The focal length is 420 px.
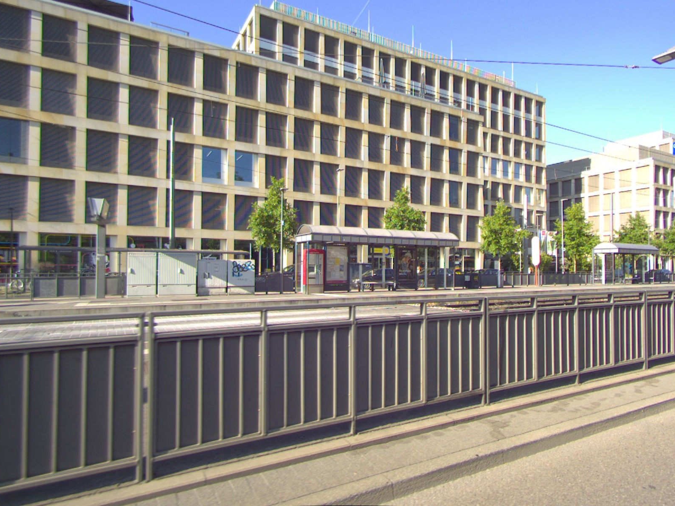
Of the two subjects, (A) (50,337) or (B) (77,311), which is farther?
(B) (77,311)

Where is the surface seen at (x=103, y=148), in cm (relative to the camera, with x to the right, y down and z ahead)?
(-1746, -753, 3164)

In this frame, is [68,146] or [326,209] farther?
[326,209]

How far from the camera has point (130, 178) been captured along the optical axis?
3218cm

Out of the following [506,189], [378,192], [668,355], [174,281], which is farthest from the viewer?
[506,189]

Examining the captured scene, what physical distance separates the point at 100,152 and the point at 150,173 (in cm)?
358

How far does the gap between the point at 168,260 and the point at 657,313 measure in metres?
15.6

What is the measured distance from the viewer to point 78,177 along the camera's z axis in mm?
30604

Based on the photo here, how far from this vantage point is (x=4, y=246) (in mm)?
28842

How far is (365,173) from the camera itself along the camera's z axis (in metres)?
42.4

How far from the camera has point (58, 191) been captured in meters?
30.3

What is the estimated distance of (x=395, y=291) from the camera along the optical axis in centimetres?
1800

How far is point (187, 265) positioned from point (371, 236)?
7963 millimetres

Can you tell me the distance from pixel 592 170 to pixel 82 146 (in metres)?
82.0

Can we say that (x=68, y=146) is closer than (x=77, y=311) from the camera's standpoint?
No

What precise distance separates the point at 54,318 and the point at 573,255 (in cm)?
6318

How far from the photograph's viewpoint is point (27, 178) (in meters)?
29.3

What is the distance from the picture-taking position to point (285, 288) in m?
19.1

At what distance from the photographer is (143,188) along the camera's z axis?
1292 inches

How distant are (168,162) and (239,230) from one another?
8819 millimetres

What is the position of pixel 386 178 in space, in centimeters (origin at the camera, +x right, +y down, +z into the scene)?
(517, -748, 4343)

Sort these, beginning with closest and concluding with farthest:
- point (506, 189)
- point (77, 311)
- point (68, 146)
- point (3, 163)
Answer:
point (77, 311), point (3, 163), point (68, 146), point (506, 189)

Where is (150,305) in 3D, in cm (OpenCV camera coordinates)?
(-547, 148, 1232)
